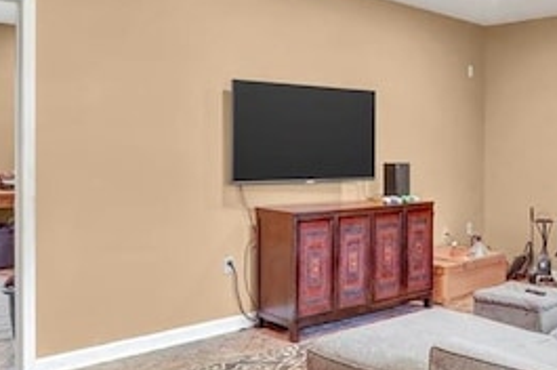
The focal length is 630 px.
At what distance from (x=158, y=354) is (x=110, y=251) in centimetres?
72

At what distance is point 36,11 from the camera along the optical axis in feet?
12.3

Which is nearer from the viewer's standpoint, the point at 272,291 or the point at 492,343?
the point at 492,343

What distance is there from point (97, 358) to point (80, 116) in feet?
4.73

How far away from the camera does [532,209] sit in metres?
6.10

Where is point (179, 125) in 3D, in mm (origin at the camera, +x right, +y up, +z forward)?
(-629, 406, 4319)

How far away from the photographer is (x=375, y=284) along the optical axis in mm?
4740

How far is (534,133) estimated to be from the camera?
609cm

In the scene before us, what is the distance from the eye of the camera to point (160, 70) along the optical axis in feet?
13.8

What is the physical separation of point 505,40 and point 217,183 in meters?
3.69

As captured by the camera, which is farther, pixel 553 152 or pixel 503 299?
pixel 553 152

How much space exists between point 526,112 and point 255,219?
3.23 metres

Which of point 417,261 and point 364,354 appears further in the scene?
point 417,261

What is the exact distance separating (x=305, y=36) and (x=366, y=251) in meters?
1.75

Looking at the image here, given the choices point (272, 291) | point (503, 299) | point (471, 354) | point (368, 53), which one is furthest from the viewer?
point (368, 53)

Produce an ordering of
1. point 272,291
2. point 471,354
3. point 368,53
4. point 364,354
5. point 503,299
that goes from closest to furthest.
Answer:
1. point 471,354
2. point 364,354
3. point 503,299
4. point 272,291
5. point 368,53

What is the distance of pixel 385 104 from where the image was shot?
18.3 ft

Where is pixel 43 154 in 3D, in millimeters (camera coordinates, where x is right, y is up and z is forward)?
(-1294, 182, 3790)

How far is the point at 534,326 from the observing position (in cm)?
336

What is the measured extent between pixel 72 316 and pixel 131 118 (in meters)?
1.22

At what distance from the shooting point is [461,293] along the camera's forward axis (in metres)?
5.40

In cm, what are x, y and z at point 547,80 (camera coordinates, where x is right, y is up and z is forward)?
(270, 104, 594)

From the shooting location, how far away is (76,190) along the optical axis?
3921 millimetres
